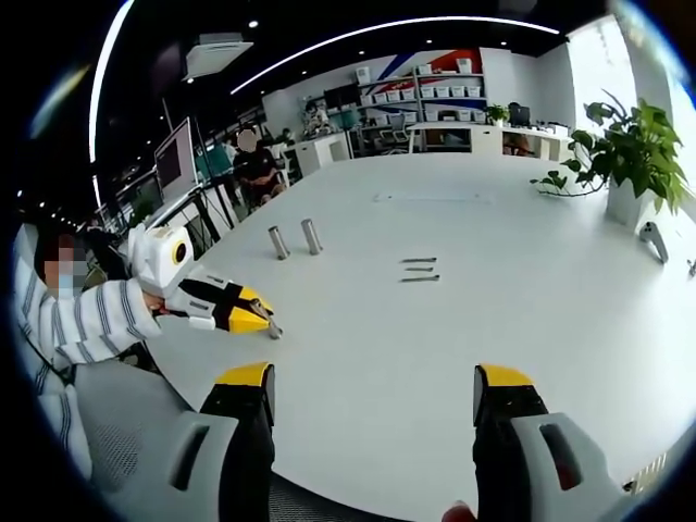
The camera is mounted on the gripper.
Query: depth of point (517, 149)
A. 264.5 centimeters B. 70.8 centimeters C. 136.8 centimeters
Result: A
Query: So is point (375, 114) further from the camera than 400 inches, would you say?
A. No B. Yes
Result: A
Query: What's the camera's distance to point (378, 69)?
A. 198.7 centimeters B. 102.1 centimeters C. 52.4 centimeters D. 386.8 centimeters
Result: D
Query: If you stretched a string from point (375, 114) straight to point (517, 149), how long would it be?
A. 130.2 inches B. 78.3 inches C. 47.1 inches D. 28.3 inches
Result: A
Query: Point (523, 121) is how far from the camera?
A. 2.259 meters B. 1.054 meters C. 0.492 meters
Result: A
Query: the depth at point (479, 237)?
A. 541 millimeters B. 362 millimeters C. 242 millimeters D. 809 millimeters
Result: B
